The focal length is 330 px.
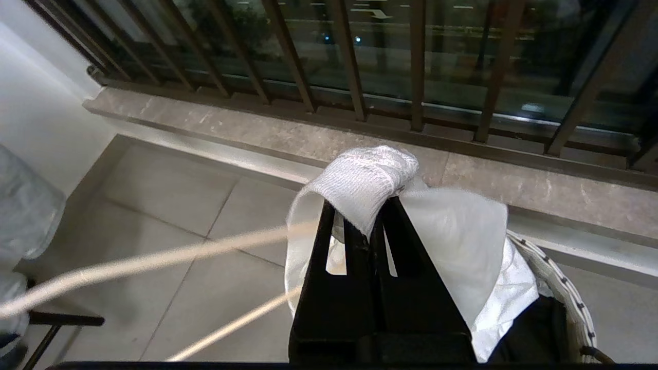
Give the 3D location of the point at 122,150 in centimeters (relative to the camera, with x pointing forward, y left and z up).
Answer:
(135.3, 84.4, 13.9)

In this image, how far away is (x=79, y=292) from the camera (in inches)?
44.27

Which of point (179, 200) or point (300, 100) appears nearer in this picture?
point (300, 100)

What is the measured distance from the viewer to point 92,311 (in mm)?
1077

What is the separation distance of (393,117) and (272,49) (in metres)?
0.29

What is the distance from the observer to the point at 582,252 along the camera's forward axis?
0.76 metres

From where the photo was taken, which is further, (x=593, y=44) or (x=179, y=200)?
(x=179, y=200)

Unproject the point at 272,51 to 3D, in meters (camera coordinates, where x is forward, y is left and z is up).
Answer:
(0.693, 0.120, 0.276)

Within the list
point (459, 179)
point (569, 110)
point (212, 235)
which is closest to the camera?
point (569, 110)

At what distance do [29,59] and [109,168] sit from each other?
0.45m

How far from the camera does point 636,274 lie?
28.72 inches

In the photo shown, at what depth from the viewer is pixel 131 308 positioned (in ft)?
3.45

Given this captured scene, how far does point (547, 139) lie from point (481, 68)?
0.21 metres

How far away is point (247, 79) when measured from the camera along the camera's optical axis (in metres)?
0.84

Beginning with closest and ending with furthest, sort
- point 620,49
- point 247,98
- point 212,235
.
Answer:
point 620,49 → point 247,98 → point 212,235

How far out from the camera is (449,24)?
48.7 cm

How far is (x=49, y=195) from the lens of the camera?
2.491 feet

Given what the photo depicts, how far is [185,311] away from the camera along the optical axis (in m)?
1.01

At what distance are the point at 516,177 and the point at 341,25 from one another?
0.45m

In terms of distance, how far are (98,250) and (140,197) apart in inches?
8.91

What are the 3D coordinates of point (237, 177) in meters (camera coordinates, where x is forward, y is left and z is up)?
(1.187, 0.331, 0.027)

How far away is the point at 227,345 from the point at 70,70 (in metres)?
1.00

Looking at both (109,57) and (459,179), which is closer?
(459,179)
